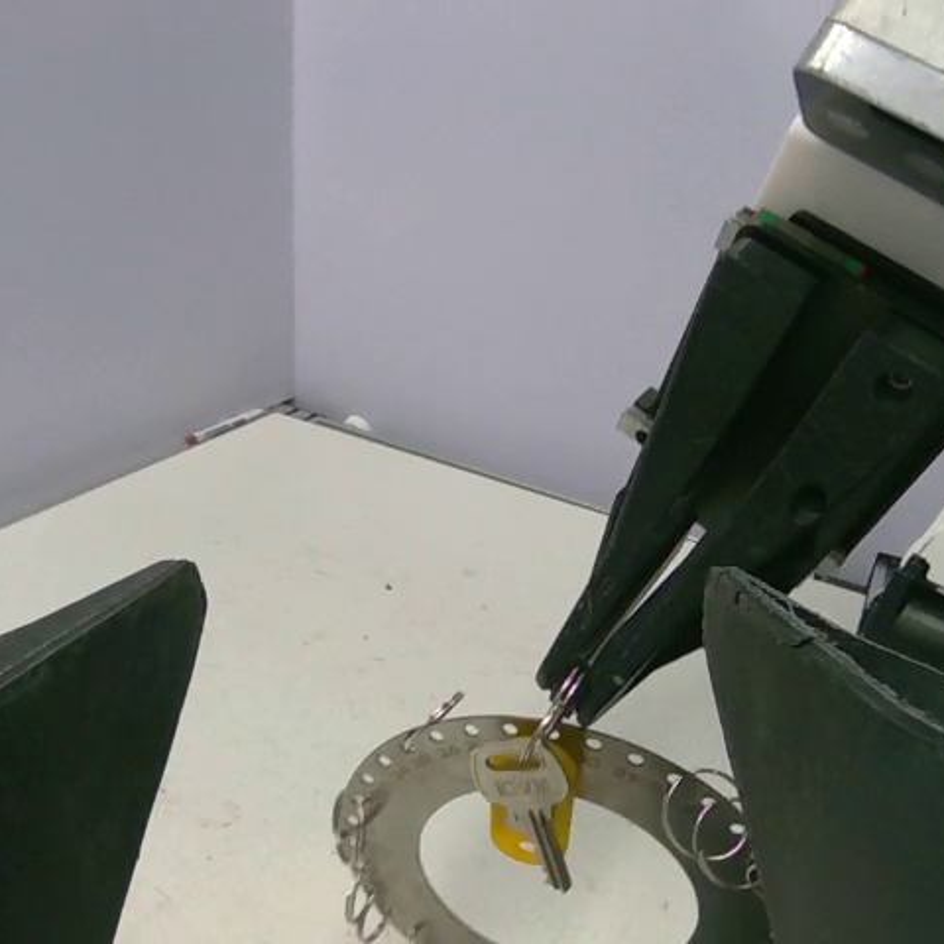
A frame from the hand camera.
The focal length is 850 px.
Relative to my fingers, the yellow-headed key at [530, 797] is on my right.
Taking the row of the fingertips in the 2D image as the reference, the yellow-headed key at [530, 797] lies below it.
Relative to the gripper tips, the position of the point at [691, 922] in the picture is lower.
